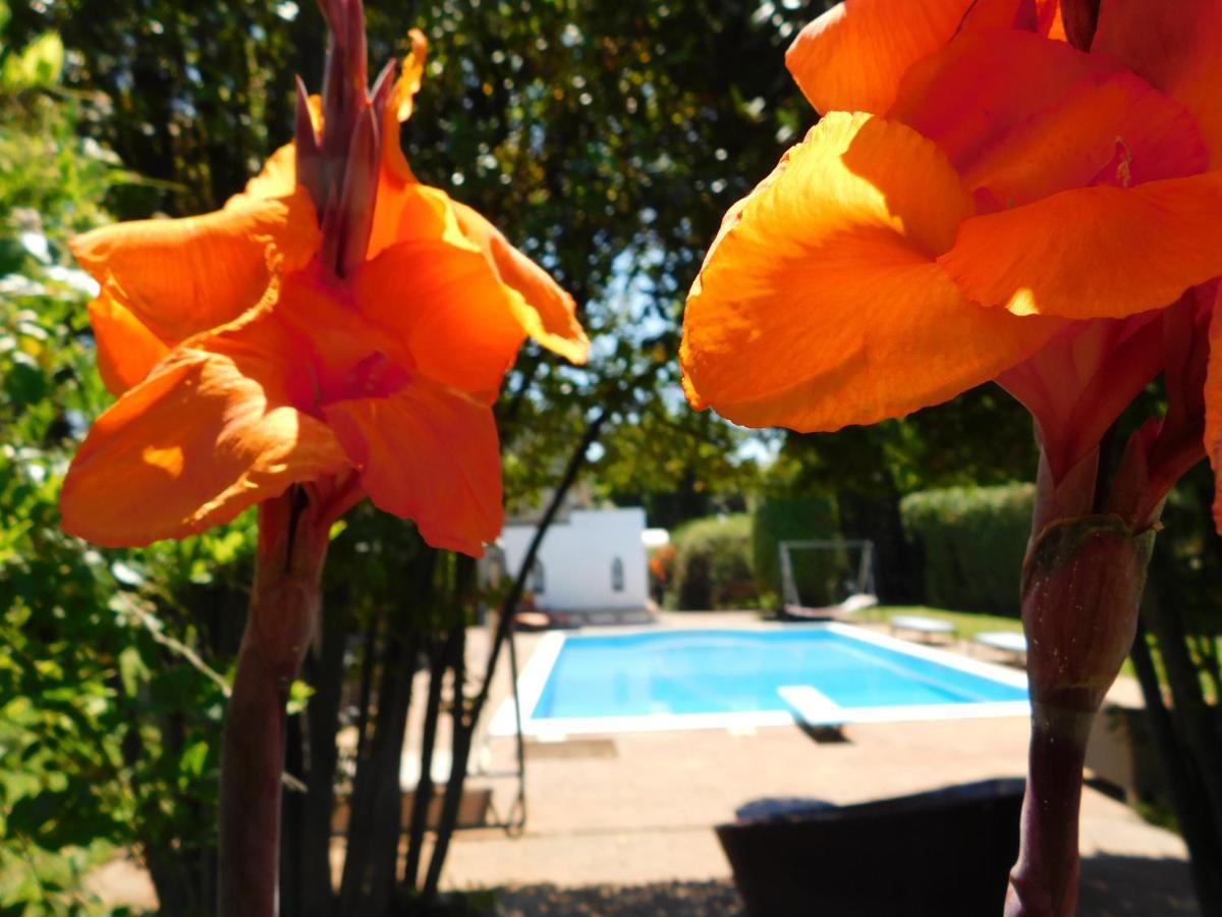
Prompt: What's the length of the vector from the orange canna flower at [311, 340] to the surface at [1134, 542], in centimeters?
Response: About 19.0 centimeters, straight-line.

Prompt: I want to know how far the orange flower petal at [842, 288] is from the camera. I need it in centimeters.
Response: It's 29.5 centimeters away.

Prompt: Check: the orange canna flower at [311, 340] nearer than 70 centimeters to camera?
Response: yes

